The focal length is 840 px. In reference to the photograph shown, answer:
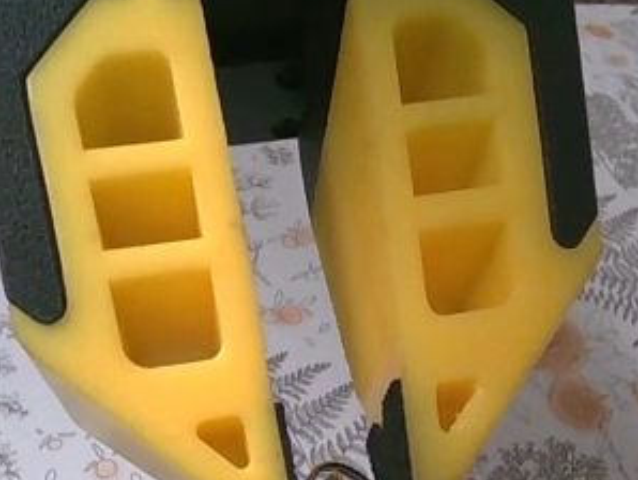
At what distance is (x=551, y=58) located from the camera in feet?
0.323

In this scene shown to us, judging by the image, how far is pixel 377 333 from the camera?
0.101 m

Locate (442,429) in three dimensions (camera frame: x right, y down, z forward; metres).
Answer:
(0.014, 0.021, 0.092)

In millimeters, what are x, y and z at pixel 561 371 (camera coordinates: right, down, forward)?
(119, 65, 406)

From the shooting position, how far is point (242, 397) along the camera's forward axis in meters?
0.089

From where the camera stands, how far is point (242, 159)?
512mm

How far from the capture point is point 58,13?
0.091 meters

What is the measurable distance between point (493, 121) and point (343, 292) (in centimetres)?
3.4

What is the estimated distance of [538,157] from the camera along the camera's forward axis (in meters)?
0.097

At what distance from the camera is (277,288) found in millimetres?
431

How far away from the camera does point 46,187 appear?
0.289 feet

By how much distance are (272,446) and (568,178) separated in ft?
0.149

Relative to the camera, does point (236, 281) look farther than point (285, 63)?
No

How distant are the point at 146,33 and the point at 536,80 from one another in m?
0.044

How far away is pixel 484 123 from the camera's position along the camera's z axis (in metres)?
0.097

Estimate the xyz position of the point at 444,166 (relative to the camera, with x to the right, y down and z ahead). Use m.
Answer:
(0.015, -0.009, 0.100)

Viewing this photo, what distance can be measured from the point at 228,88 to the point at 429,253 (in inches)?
2.35

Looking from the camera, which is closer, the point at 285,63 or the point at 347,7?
the point at 347,7

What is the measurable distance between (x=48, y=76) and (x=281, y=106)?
6.3 cm

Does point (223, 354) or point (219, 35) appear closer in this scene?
point (223, 354)

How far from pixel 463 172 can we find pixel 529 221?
0.035 ft
